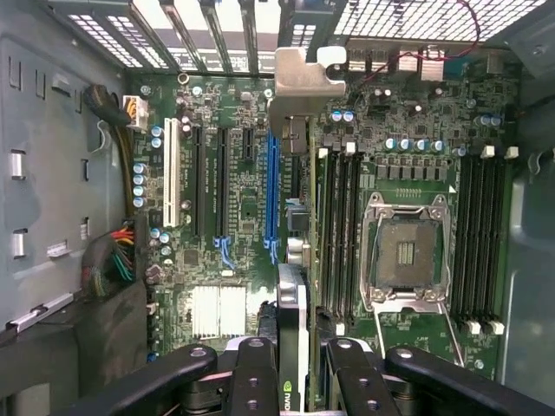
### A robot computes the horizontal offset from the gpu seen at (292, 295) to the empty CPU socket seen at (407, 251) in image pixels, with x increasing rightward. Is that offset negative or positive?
positive

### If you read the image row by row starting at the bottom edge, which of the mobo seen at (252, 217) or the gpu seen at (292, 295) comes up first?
the gpu

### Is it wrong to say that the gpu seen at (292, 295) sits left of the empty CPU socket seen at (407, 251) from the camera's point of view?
no

